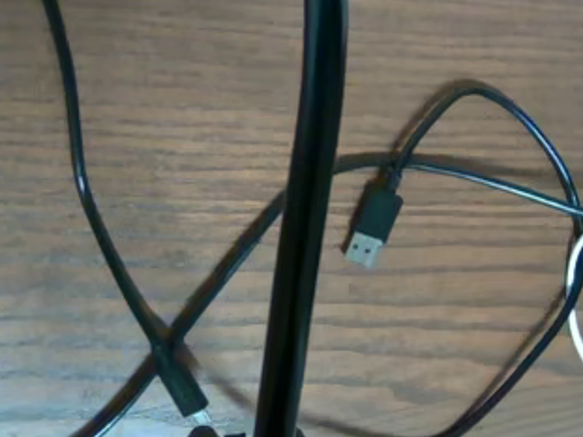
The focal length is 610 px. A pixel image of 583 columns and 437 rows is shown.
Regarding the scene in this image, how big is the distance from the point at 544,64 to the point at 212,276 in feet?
0.635

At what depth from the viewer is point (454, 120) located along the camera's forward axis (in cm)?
29.0

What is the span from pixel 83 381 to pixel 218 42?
0.474 feet

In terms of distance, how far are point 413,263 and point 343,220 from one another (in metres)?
0.041

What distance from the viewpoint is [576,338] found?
0.320 metres

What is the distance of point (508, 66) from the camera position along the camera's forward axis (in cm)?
30.0

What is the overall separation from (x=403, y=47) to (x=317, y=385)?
154 mm

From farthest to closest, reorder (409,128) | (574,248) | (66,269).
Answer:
1. (574,248)
2. (409,128)
3. (66,269)

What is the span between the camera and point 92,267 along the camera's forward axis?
229 mm

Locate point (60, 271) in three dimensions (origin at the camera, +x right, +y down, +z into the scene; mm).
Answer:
(-88, 20, 225)

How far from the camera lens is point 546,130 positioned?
0.310 metres

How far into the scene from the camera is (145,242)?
0.237m

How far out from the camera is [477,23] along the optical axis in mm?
293

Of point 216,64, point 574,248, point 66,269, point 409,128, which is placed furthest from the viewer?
point 574,248

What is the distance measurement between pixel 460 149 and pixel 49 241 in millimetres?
186

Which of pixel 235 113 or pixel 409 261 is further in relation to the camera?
pixel 409 261

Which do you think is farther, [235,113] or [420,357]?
[420,357]

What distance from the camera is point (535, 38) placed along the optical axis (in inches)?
12.03

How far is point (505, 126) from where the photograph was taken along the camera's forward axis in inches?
11.83

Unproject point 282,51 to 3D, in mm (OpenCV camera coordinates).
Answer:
(-4, -69, 257)

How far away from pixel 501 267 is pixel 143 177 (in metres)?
0.177

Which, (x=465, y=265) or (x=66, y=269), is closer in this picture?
(x=66, y=269)

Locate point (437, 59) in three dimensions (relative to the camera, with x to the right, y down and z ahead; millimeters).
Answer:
(66, -72, 285)
